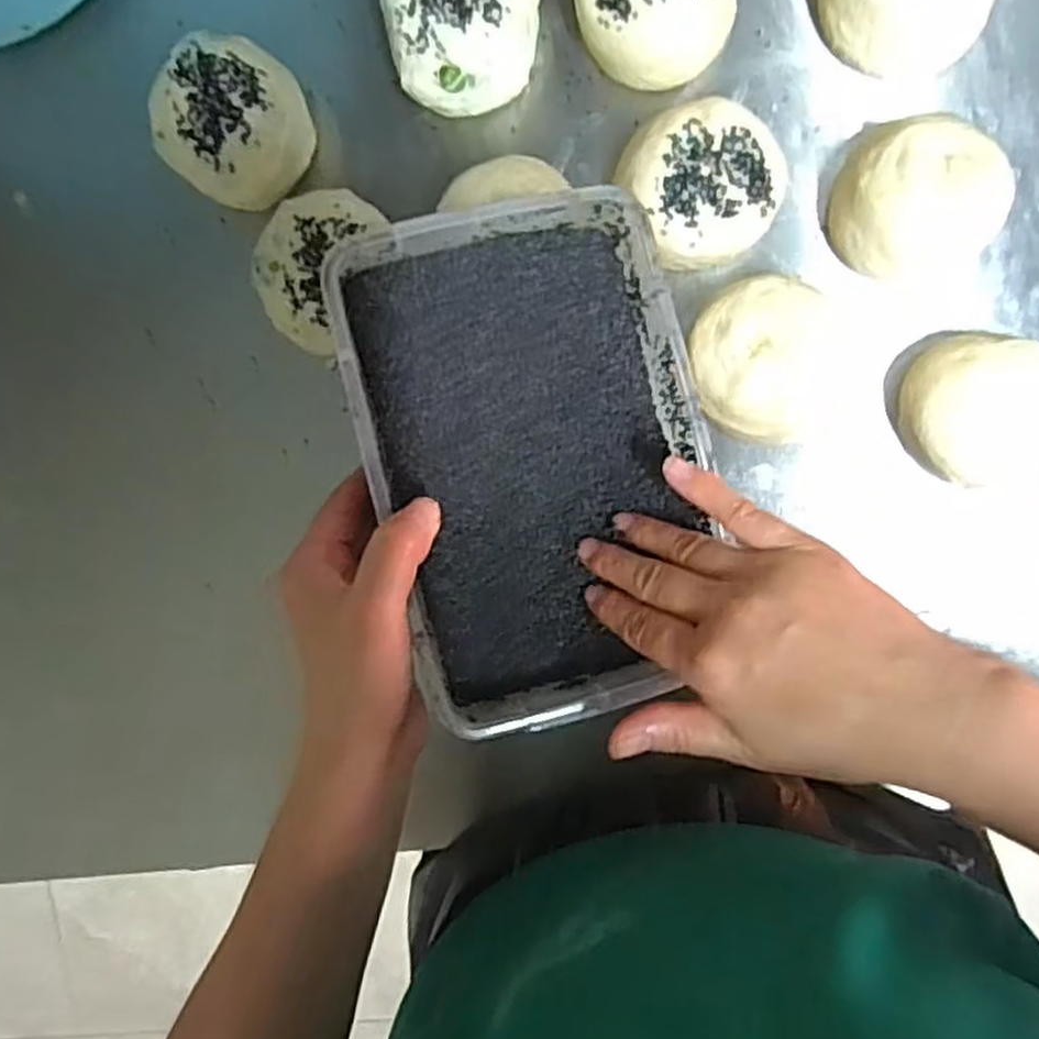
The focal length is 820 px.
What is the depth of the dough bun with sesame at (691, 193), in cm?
41.5
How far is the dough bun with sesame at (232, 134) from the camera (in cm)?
43.2
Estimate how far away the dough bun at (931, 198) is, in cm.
39.9
